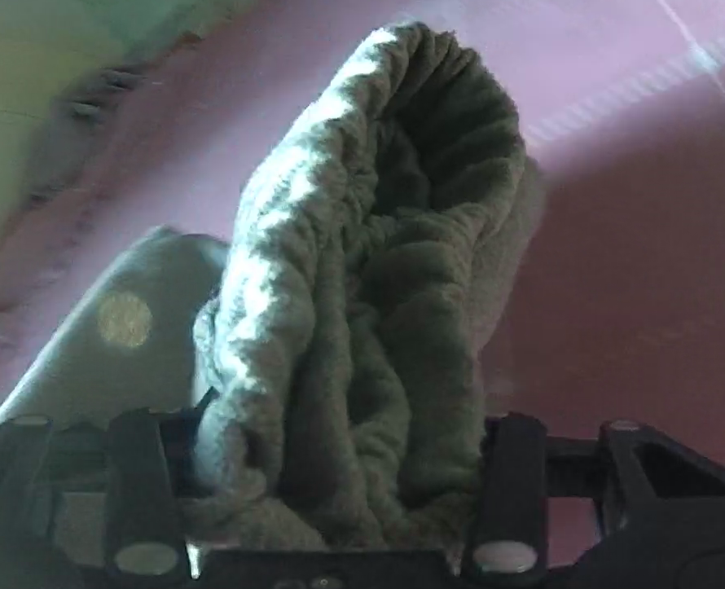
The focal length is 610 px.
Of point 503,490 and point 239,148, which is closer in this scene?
point 503,490

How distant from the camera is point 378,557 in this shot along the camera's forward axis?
2.45 inches

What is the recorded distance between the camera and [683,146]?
0.890 ft

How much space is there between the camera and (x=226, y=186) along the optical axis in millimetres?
594

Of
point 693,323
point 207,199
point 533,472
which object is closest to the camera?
point 533,472

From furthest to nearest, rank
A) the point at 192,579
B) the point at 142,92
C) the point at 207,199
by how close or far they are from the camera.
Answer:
the point at 142,92 → the point at 207,199 → the point at 192,579

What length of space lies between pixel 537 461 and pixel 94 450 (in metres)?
0.067

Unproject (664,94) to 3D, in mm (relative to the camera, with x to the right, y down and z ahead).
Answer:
(170, -108, 297)

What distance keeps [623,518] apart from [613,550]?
10mm

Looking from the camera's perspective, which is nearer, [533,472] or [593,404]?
[533,472]

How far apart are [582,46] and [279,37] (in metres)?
0.582

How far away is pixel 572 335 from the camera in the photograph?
25.6cm

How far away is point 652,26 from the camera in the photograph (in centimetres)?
33.1

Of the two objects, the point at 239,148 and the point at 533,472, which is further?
the point at 239,148

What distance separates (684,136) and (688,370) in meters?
0.131

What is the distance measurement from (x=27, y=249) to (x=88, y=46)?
0.960 meters

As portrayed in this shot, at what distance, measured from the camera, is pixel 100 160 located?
3.377 ft

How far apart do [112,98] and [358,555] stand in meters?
1.310

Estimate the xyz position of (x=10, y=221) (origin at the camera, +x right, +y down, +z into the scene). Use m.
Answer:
(-0.735, -0.141, 1.114)

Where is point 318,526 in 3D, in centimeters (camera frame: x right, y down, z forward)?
(-0.7, 3.7, 9.1)

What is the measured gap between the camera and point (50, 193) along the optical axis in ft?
3.498

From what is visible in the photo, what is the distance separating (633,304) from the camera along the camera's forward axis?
244mm

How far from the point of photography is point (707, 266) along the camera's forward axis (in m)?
0.230
